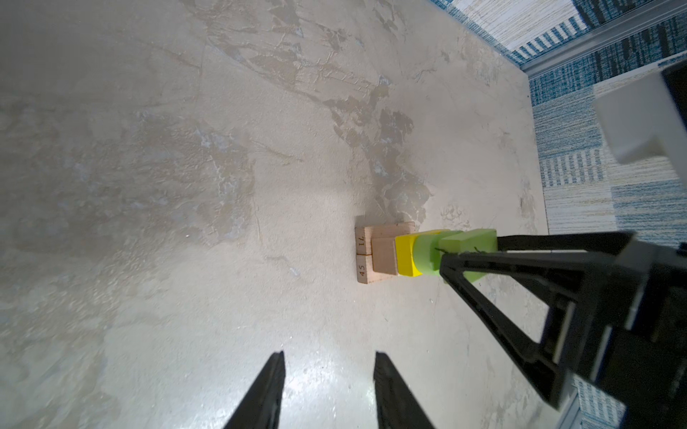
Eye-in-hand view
(1) If I'm looking through this camera, how far away is pixel (450, 35), in mm? No need to be exact.
Solution: around 386 mm
(2) please estimate depth for pixel (269, 136)
(Unit: mm) No need to be exact.
Solution: around 197 mm
(3) how far away is pixel (481, 259) from the camera in this shot
(Unit: mm) No need to be exact.
Solution: around 141 mm
